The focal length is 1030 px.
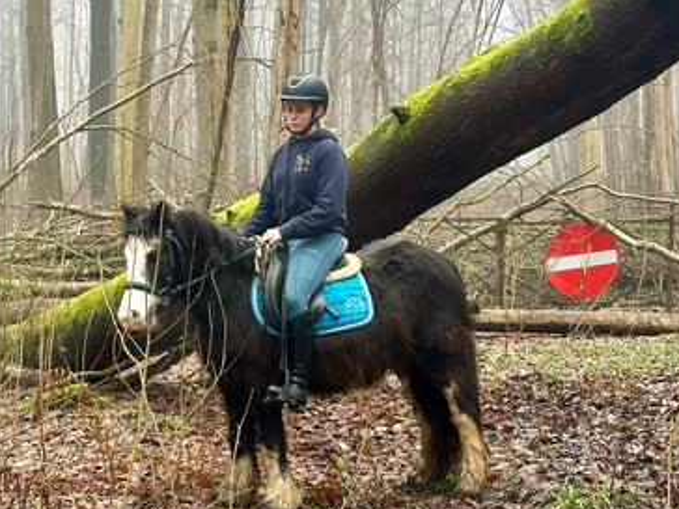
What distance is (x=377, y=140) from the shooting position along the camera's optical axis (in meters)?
8.37

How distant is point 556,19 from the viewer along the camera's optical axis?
751 cm

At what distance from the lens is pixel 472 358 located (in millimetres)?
7746

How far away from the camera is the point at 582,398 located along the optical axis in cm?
984

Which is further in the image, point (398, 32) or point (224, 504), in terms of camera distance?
point (398, 32)

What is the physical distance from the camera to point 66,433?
7.60m

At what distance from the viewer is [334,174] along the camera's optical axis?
693cm

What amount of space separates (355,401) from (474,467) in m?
2.74

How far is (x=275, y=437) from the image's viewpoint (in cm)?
692

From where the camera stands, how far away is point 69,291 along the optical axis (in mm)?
10117

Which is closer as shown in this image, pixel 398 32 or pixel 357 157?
pixel 357 157

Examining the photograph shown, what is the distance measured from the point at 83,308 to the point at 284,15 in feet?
11.1

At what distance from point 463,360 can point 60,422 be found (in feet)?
10.5

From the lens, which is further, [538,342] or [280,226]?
[538,342]

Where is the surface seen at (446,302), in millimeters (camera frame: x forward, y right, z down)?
(7699, 798, 369)

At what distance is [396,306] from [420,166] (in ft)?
4.30

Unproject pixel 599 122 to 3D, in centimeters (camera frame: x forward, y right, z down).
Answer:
(2965, 731, -367)

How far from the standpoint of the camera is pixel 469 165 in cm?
815

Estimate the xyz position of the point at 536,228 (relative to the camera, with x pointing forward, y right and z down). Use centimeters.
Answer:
(1539, 290, -37)

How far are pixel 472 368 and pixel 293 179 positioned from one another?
6.55 feet

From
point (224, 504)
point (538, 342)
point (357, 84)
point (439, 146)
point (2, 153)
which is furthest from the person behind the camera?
point (357, 84)

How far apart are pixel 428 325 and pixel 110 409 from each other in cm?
300

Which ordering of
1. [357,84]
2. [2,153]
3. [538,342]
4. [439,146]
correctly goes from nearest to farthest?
1. [2,153]
2. [439,146]
3. [538,342]
4. [357,84]
